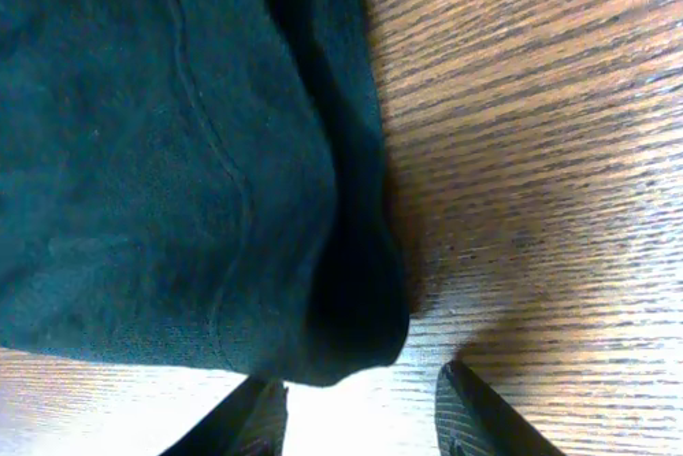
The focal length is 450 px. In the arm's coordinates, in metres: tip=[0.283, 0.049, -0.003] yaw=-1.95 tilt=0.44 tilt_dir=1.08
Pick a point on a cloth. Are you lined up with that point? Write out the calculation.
Cloth: pixel (160, 234)
Spot straight below the gripper: (364, 377)
Gap right in the image ≈ -0.060 m
Gap up in the image ≈ 0.021 m
Image right, in the arm's axes = (cos(yaw), sin(yaw)) = (cos(-1.95), sin(-1.95)) = (-0.370, -0.929)
Image up, in the arm's axes = (-sin(yaw), cos(yaw)) = (0.929, -0.370)
Move = gap right × image right + gap up × image up = -0.060 × (-0.370, -0.929) + 0.021 × (0.929, -0.370) = (0.042, 0.048) m
Goal = tip + move = (0.283, 0.049) + (0.042, 0.048) = (0.325, 0.097) m
Length of the move = √(0.042² + 0.048²) = 0.064 m
Lined up (within 0.02 m)? 0.064 ≥ 0.02, so no
